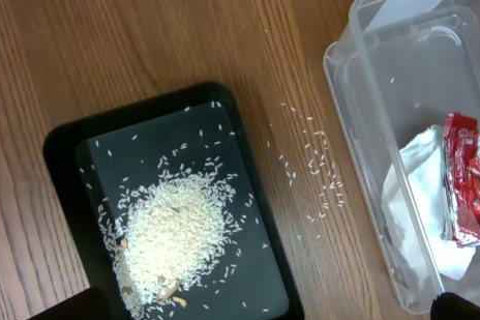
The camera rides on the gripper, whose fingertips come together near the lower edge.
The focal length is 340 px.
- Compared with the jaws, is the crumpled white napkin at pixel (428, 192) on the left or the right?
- Right.
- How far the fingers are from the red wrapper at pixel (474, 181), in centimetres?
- About 31.3 cm.
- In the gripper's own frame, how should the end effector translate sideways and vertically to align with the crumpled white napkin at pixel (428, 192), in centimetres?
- Right: 16.2 cm, down: 8.5 cm.
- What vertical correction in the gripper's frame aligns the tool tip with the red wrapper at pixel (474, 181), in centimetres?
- Down: 6.8 cm.
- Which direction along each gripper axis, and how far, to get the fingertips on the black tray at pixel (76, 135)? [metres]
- Left: 0.197 m, down: 0.027 m, forward: 0.251 m.
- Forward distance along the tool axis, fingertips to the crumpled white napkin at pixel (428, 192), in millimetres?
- About 241 mm.
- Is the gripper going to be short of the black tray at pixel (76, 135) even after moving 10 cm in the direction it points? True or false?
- True.
